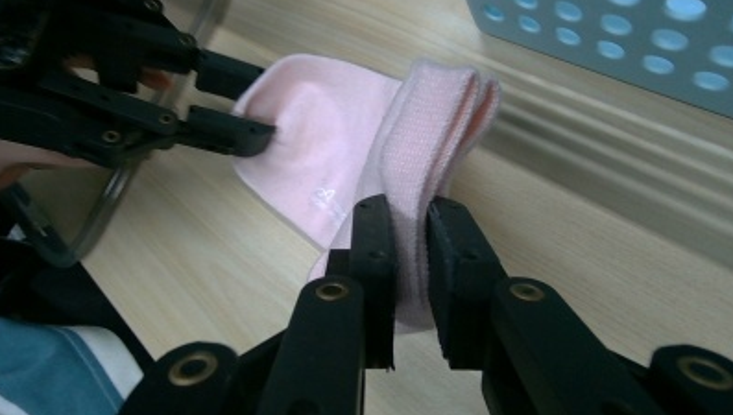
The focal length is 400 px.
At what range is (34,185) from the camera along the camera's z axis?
12.19 inches

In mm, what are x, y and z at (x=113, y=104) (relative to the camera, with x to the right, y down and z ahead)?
(-102, -42, 162)

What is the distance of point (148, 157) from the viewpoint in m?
0.259

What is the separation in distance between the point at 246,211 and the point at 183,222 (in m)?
0.047

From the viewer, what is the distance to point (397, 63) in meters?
0.194

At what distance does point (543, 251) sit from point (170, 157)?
22.0cm

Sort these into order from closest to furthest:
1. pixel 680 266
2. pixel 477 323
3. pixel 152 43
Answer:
pixel 477 323 → pixel 680 266 → pixel 152 43

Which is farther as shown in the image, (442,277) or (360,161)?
(360,161)

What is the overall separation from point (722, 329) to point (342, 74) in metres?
0.175

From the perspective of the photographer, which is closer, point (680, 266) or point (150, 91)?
point (680, 266)

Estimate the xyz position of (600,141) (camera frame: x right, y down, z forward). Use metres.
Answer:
(0.090, -0.025, 0.151)

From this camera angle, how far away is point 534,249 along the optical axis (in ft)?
0.505

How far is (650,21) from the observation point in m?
0.110

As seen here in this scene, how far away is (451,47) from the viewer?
0.604 feet

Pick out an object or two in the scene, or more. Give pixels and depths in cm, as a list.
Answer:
- sock (324, 122): 19.4 cm

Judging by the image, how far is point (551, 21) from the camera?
137 mm

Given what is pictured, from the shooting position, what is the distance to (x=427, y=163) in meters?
0.095

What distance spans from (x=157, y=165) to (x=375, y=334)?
229mm
